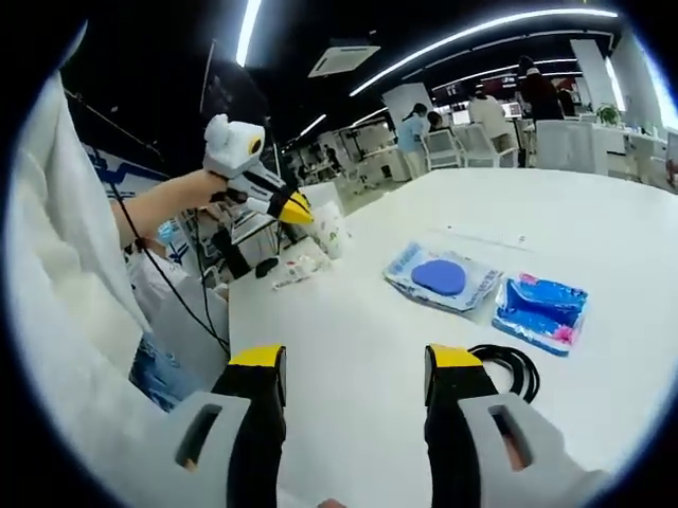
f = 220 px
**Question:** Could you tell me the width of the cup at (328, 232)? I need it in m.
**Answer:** Roughly 0.053 metres.

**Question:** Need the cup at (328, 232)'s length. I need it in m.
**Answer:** close to 0.082 metres

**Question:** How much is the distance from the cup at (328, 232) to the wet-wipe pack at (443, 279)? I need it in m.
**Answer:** It's about 0.208 metres.

